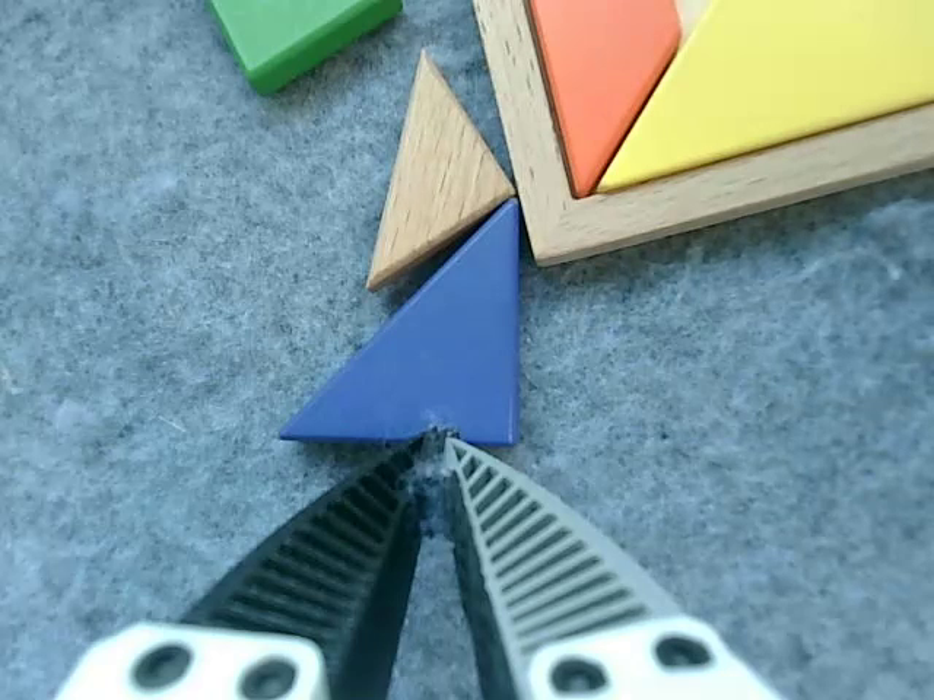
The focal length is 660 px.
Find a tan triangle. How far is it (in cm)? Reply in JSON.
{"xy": [448, 181], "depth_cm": 12.5}
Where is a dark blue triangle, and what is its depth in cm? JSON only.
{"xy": [440, 368], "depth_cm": 12.2}
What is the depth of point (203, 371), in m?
0.139
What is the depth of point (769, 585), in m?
0.121
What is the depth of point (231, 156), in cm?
14.1
